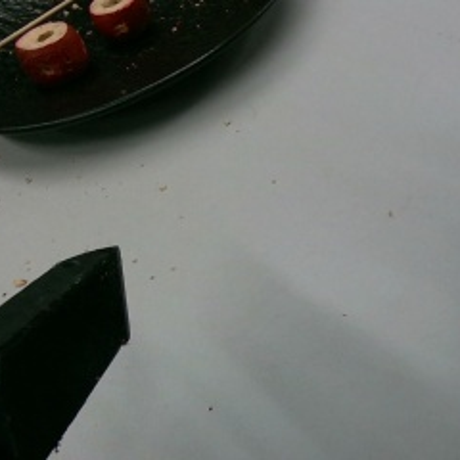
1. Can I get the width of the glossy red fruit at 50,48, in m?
Somewhere near 0.031 m.
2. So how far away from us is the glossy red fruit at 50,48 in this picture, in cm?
Roughly 18.9 cm.
